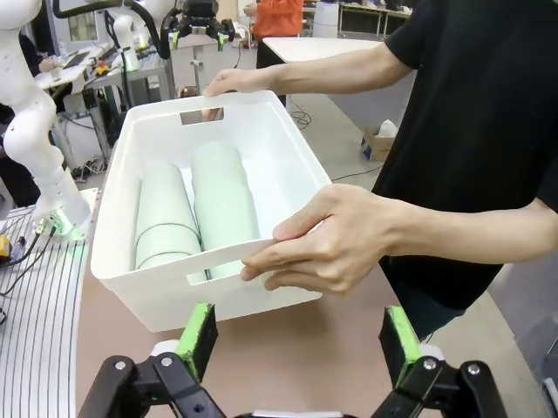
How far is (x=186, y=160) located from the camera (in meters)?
0.572

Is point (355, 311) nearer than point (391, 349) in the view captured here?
No

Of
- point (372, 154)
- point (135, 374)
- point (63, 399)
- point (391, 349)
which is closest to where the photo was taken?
point (135, 374)

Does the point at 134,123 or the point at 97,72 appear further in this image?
the point at 97,72

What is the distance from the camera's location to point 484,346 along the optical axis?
137.5 cm

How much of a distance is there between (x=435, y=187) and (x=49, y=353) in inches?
35.76

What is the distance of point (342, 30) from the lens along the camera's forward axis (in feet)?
17.663

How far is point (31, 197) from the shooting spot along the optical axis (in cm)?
178.3

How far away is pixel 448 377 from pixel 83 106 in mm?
2753

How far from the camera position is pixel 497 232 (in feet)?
0.997

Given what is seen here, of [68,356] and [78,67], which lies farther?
[78,67]

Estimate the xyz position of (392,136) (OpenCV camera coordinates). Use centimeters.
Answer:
(90.4, -65.7, 231.1)

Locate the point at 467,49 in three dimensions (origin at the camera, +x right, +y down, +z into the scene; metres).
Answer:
(0.283, -0.255, 0.359)

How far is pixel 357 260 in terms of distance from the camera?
0.912 ft

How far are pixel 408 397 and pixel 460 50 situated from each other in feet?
1.613

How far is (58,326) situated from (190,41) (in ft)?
6.617

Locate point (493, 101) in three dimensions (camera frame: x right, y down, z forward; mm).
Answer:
(304, -167, 347)

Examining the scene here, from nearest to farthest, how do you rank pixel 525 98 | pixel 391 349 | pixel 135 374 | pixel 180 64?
pixel 135 374 → pixel 391 349 → pixel 525 98 → pixel 180 64

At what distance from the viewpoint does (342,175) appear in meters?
2.359

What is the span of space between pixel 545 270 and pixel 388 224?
180.9 cm

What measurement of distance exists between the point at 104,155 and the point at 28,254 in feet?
6.031

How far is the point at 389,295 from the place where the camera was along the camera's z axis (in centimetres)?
56.4

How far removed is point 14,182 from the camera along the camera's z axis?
5.454ft
